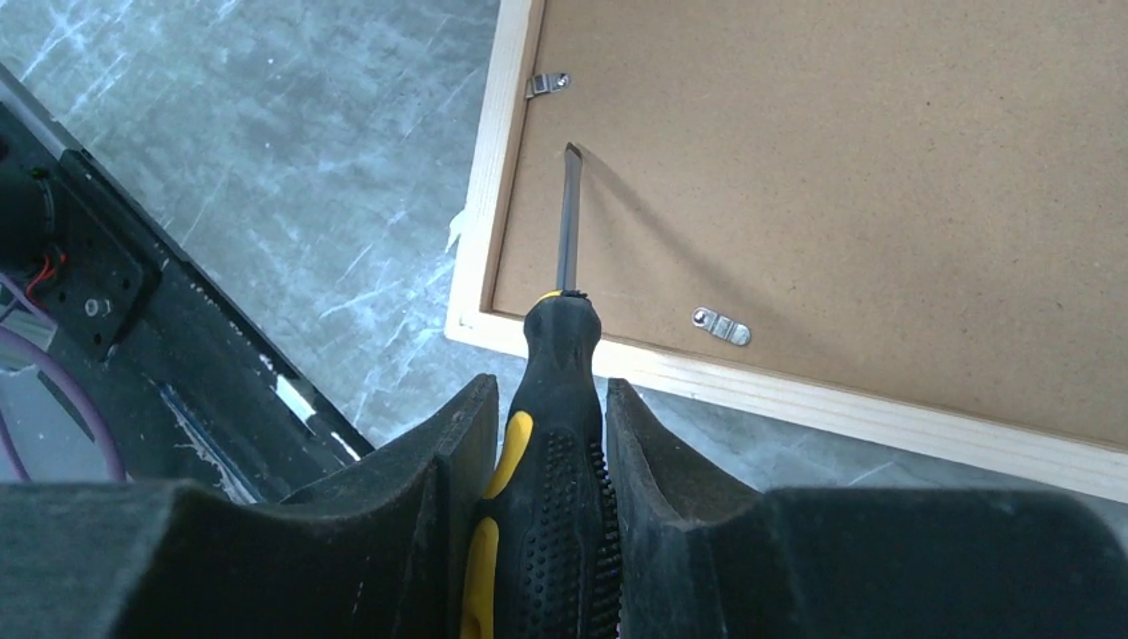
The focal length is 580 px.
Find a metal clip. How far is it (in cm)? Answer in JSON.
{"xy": [722, 326], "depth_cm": 22.4}
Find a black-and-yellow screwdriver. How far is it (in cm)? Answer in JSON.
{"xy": [542, 562], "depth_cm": 9.8}
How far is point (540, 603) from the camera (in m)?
0.094
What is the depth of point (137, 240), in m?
0.337
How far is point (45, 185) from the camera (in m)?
0.340
